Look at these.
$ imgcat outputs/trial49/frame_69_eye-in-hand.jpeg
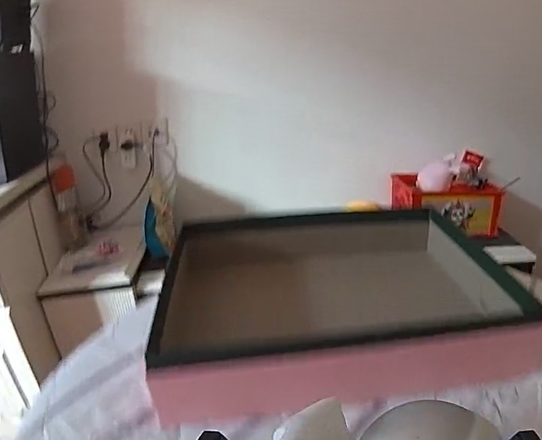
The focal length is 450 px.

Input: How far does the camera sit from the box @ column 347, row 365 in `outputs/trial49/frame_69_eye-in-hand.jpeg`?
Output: ~0.3m.
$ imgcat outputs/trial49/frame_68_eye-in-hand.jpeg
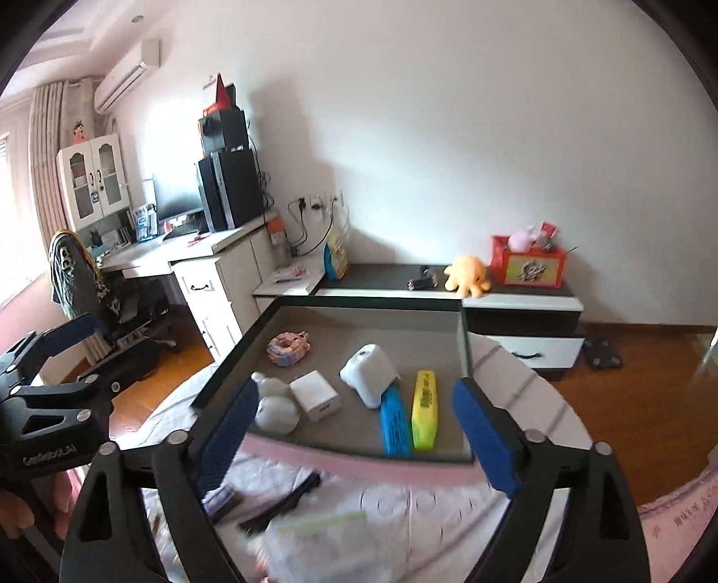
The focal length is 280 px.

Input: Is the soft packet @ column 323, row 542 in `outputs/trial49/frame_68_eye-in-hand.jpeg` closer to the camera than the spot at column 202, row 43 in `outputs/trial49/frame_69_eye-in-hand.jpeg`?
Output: Yes.
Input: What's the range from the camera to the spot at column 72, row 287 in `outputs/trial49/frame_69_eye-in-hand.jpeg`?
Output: ~1.1m.
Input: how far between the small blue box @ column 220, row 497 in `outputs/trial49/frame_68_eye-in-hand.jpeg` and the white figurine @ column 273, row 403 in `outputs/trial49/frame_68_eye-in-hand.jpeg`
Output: ~0.1m.
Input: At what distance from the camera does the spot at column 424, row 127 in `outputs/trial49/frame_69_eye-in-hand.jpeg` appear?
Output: ~1.5m.
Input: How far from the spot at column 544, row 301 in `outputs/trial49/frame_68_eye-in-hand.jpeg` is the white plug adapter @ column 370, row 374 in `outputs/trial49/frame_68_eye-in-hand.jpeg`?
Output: ~1.0m.
